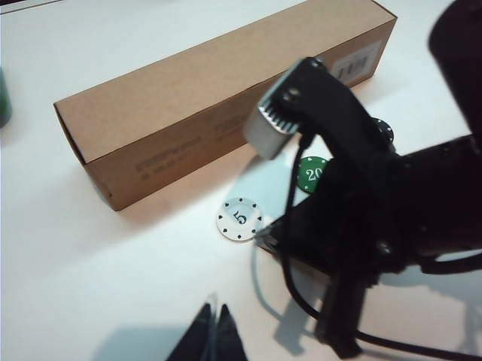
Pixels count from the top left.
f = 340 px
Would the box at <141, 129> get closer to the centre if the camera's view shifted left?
Yes
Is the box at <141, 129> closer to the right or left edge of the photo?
Left
